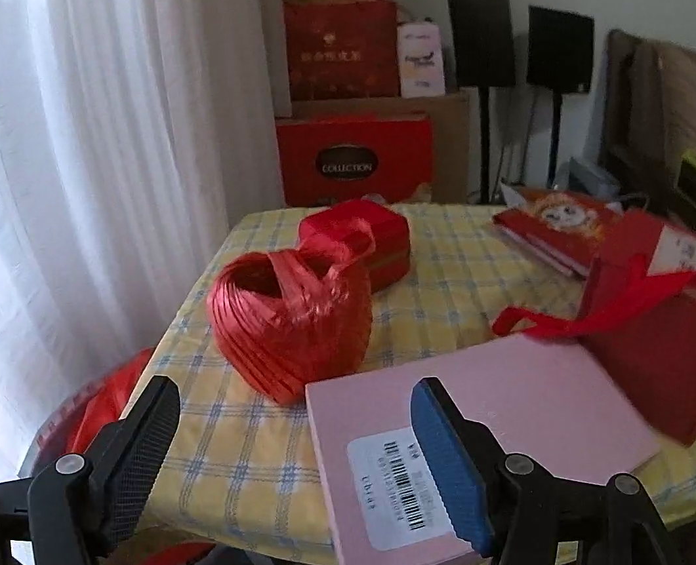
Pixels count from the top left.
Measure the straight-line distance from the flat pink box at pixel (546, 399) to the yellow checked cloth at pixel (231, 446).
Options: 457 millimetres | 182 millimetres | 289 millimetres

182 millimetres

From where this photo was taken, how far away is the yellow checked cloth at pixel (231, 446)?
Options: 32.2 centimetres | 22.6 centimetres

22.6 centimetres

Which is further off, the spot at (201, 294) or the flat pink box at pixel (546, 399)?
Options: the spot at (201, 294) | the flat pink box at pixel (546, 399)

the spot at (201, 294)

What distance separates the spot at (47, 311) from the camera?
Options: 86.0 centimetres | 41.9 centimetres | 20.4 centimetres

41.9 centimetres

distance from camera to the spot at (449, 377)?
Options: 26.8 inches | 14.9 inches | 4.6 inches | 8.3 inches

8.3 inches

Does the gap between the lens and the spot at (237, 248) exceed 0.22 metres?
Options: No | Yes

Yes

